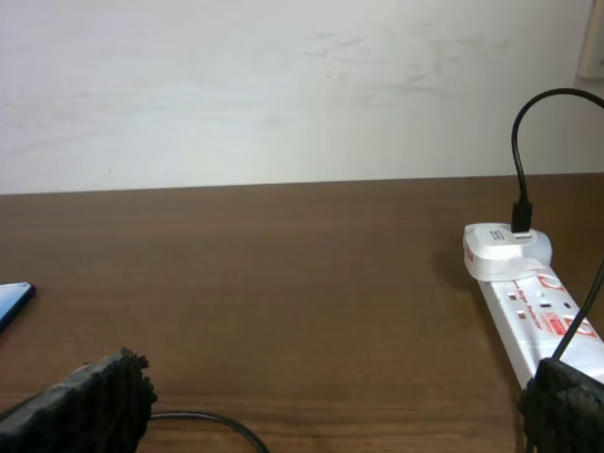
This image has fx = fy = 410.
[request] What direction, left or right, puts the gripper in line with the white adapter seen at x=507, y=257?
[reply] right
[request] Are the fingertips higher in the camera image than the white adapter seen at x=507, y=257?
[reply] no
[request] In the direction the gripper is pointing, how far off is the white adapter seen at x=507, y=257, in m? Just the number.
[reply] 0.231
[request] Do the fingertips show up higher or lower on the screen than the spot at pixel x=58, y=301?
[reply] lower
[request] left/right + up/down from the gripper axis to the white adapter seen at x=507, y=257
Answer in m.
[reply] right 0.140, then down 0.097
